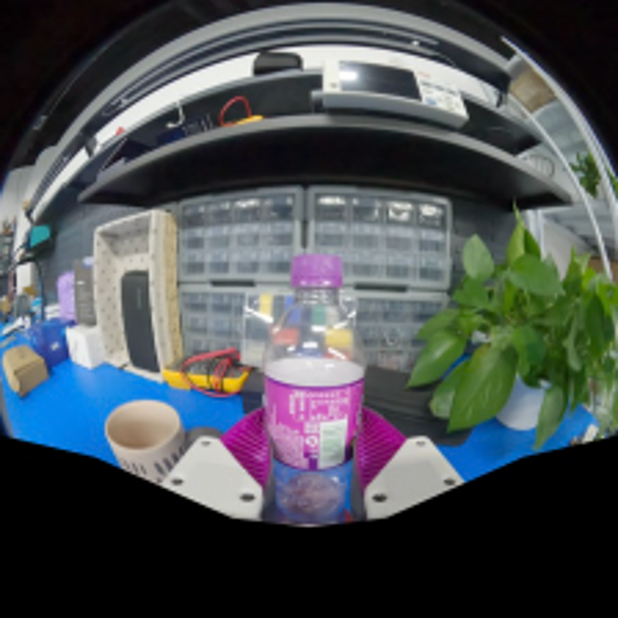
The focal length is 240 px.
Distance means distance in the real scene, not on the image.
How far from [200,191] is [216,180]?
0.353 ft

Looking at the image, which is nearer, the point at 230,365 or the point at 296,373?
the point at 296,373

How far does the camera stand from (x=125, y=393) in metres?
0.347

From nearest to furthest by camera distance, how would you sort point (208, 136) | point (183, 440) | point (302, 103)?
point (183, 440)
point (208, 136)
point (302, 103)

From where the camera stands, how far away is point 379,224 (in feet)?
1.320

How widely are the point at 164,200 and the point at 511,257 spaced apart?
0.868 meters

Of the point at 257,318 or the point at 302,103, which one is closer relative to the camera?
the point at 257,318

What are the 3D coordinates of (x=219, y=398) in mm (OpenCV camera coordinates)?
(-163, 163, 392)

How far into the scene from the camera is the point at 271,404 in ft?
0.373

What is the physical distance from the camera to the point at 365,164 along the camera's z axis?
1.382 feet

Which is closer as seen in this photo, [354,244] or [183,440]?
[183,440]

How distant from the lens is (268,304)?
410mm

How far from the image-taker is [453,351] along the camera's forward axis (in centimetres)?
26.5

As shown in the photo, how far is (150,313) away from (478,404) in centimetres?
53.3

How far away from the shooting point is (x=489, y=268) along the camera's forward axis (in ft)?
0.845

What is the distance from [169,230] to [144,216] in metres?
0.065

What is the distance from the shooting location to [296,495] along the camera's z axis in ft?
0.357

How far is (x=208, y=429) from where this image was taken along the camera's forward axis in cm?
21.3

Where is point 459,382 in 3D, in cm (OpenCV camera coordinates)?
(16.7, 8.3, 22.3)

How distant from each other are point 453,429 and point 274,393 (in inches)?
8.36

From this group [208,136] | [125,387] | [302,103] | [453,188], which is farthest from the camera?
[453,188]

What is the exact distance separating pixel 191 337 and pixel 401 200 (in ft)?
1.698

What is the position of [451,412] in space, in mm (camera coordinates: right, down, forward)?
(156, 115, 214)
